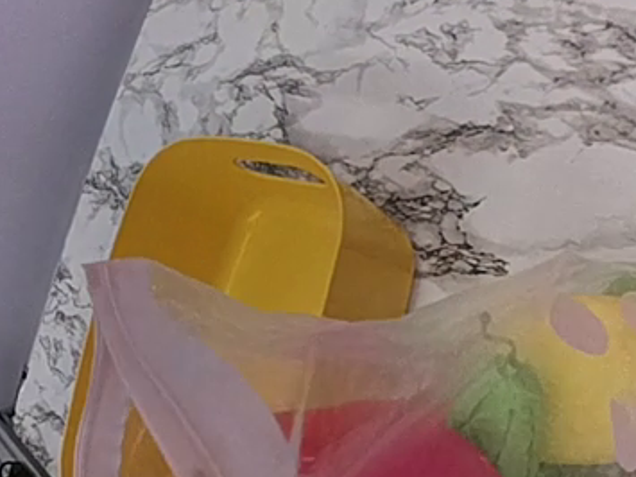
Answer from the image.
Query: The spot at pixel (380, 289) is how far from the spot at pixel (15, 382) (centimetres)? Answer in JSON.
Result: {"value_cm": 64.1}
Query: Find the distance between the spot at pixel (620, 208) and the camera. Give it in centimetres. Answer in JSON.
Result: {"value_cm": 35.4}
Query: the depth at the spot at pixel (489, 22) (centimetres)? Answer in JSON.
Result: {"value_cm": 43.8}
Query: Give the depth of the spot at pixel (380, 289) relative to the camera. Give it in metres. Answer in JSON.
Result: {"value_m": 0.381}
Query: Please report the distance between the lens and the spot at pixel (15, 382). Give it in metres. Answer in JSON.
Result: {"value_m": 0.786}
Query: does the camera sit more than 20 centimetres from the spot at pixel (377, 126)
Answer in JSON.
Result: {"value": true}
